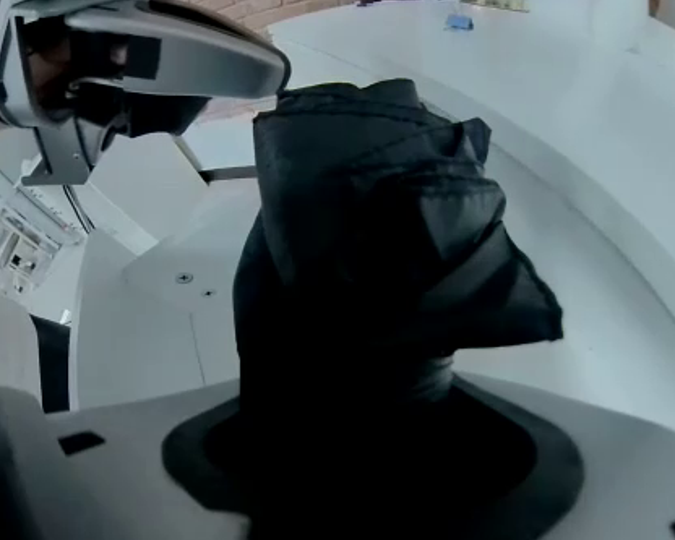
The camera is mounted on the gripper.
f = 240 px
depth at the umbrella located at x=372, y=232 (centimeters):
7.3
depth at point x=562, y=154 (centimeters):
7.5
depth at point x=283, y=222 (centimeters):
8.1
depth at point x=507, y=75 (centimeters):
10.1
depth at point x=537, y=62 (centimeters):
9.5
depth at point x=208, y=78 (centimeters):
8.5
